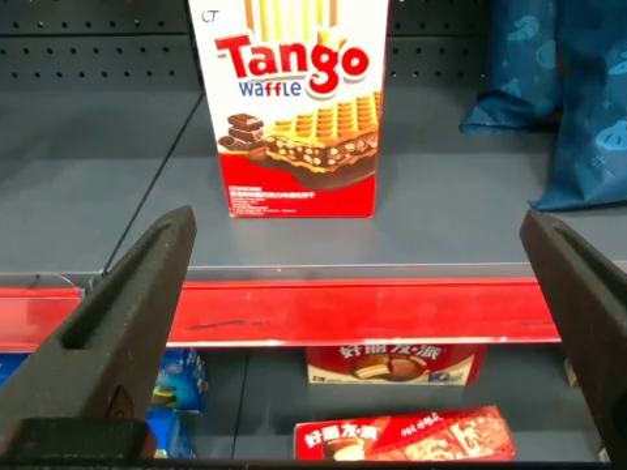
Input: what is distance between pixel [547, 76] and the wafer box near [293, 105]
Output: Close to 24.3 centimeters.
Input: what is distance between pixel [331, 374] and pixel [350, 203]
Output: Close to 43.7 centimeters.
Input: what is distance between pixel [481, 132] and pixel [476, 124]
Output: Close to 0.9 centimeters.
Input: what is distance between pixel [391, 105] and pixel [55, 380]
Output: Close to 43.7 centimeters.
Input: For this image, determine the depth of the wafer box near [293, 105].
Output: 26.0 centimeters.
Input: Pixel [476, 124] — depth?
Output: Looks like 40.1 centimeters.
